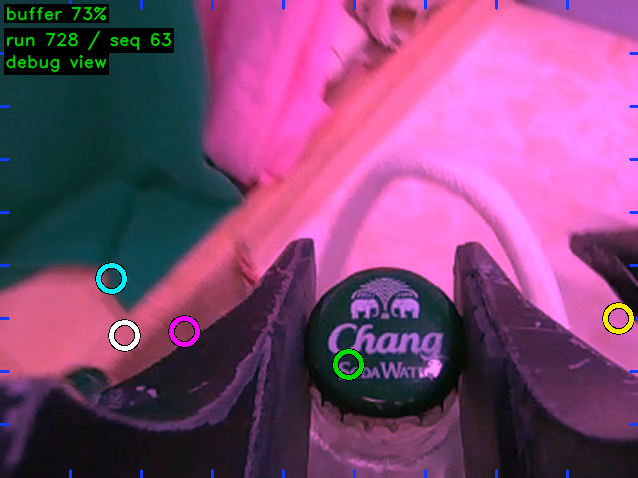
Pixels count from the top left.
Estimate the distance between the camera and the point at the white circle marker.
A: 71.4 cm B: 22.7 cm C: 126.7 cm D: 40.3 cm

D

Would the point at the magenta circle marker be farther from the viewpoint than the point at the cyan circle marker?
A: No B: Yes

A

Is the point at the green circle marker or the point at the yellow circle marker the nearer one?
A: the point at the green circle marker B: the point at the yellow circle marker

A

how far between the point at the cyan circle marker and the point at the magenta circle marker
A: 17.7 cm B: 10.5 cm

A

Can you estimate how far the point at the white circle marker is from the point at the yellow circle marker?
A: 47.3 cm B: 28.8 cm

B

